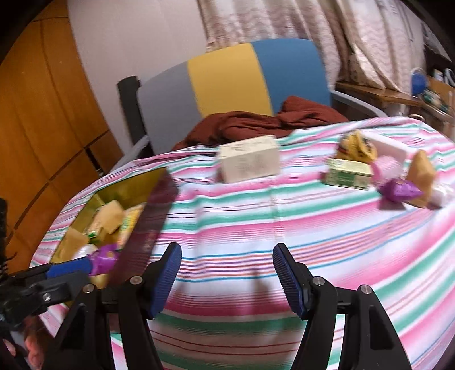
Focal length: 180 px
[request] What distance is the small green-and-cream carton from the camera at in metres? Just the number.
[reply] 0.202
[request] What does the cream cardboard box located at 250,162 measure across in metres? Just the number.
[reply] 0.068
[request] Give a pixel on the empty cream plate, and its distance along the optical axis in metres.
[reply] no empty cream plate visible
